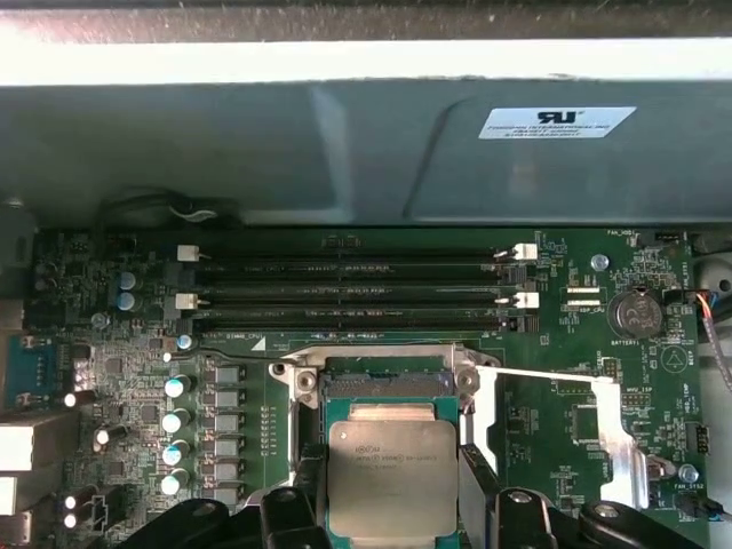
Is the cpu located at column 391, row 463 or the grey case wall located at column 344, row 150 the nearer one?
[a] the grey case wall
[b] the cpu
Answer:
a
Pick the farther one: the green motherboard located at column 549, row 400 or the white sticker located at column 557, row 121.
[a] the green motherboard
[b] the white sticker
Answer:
a
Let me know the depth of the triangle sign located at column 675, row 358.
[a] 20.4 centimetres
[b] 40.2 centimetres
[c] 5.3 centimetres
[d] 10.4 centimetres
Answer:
a
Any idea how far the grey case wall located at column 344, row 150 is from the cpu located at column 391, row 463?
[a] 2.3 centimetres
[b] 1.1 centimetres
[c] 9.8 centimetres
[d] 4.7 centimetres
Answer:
c
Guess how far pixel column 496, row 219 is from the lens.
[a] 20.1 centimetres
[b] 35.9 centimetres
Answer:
a
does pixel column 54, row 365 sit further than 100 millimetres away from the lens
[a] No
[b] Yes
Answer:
b
